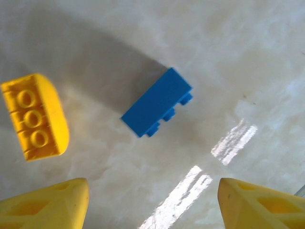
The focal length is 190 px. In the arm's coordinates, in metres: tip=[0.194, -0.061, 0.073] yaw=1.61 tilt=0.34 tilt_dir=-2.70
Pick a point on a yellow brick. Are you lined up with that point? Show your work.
Yellow brick: at (36, 117)
Where the gripper would land: (163, 148)
Error right in the picture ≈ -0.098 m
Error up in the picture ≈ 0.028 m
Picture right, in the arm's axes = (cos(yaw), sin(yaw)) = (cos(1.61), sin(1.61)) = (-0.039, 0.999)
Picture up, in the arm's axes = (-sin(yaw), cos(yaw)) = (-0.999, -0.039)
Move = error right × picture right + error up × picture up = -0.098 × (-0.039, 0.999) + 0.028 × (-0.999, -0.039) = (-0.024, -0.099) m
Target = tip + move = (0.194, -0.061) + (-0.024, -0.099) = (0.170, -0.160) m
Length of the move = √((-0.024)² + (-0.099)²) = 0.102 m
Lined up (within 0.02 m)? 0.102 ≥ 0.02, so no
